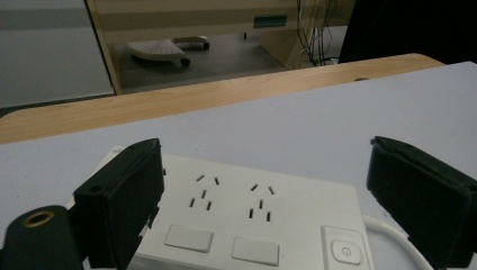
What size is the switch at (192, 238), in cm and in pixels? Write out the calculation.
True span ≈ 2.9 cm
Opposite edges: (167, 234), (210, 242)
Apparent span = √((210 − 167)² + (242 − 234)²) = 44 px
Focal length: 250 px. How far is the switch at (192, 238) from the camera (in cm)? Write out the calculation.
Depth = focal length × true span ÷ apparent span = 250 × 2.9 ÷ 44 = 16.5 cm
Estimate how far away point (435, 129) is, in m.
0.313
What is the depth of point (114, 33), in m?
1.146
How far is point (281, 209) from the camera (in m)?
0.180
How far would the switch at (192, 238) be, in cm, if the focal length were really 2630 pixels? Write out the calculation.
Depth = focal length × true span ÷ apparent span = 2630 × 2.9 ÷ 44 = 173.3 cm
